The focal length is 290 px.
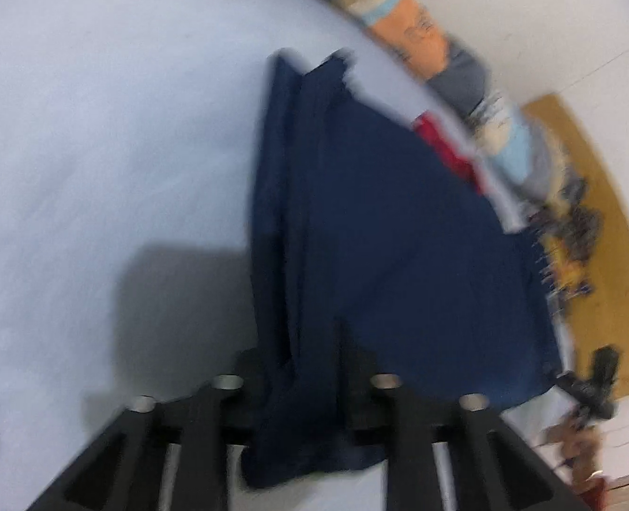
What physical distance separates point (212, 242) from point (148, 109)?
8.4 cm

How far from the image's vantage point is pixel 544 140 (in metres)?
0.63

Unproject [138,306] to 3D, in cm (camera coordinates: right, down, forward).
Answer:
(-6.7, 2.0, 9.5)

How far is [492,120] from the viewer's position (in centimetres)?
55.3

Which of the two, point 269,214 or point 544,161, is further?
point 544,161

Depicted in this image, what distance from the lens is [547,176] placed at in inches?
24.06

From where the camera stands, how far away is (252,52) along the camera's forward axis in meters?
0.19

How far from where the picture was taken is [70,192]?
8.8 cm

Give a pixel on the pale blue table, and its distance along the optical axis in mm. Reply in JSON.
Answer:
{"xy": [73, 148], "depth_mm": 92}

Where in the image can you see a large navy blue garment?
(385,228)

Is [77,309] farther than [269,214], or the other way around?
[269,214]

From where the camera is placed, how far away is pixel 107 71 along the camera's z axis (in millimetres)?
110

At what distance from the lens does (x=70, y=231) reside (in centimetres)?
8.4

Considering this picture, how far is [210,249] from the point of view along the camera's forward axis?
122 millimetres

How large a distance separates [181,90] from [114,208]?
0.288 ft

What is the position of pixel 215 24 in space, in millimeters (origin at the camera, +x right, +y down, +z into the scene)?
(-85, -200, 180)

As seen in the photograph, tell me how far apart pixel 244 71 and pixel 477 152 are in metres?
0.61

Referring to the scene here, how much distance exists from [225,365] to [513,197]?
0.90 metres

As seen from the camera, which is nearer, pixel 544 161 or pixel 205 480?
pixel 205 480
